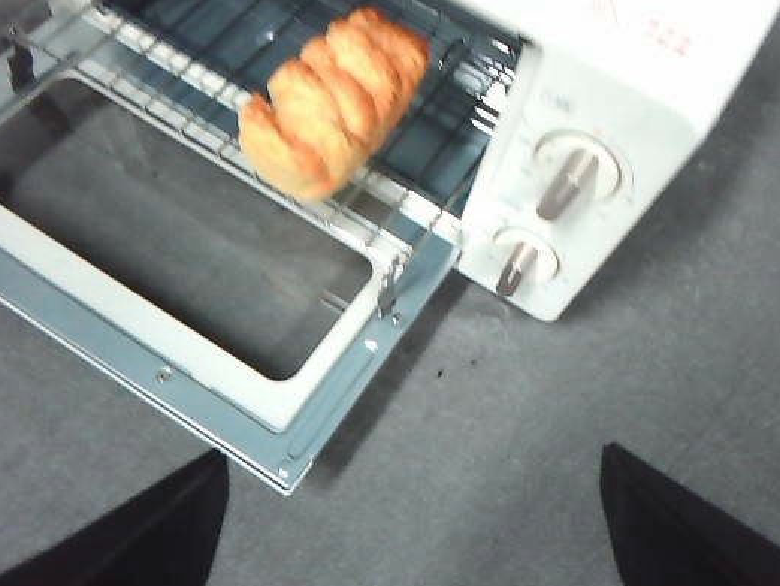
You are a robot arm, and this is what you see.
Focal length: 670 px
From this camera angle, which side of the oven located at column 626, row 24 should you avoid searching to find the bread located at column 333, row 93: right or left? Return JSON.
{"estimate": "right"}

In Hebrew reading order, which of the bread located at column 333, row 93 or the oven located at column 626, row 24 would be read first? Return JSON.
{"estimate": "the oven"}

